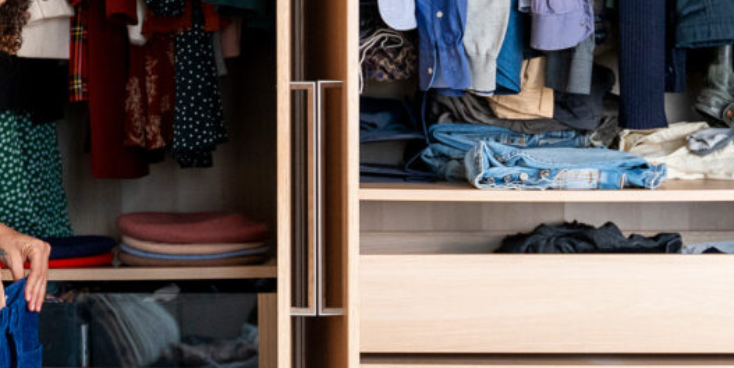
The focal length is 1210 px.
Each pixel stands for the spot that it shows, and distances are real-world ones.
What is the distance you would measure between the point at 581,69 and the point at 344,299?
733 millimetres

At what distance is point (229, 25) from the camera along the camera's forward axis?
2.32 metres

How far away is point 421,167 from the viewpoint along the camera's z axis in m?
2.53

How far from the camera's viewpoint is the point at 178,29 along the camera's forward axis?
228 cm

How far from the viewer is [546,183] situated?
2.30 metres

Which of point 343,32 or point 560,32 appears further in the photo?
point 560,32

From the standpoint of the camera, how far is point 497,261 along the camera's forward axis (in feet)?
7.32

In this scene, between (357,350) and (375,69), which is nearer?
(357,350)

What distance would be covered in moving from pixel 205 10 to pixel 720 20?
948 mm

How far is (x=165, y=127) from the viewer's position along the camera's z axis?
2374 mm

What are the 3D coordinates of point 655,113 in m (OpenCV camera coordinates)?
(0.53, -0.13, 2.32)

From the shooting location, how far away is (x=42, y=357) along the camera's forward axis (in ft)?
7.22

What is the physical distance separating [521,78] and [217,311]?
0.75 meters

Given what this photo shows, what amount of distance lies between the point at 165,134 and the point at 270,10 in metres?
0.32

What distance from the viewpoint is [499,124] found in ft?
8.26

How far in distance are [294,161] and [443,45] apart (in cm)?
41

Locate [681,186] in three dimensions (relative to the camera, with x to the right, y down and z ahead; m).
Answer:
(0.60, 0.00, 2.40)

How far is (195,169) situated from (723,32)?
1159 mm

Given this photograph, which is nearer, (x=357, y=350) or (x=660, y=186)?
(x=357, y=350)

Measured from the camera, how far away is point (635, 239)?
7.84 ft

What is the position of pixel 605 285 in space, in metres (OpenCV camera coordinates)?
(0.43, 0.18, 2.25)
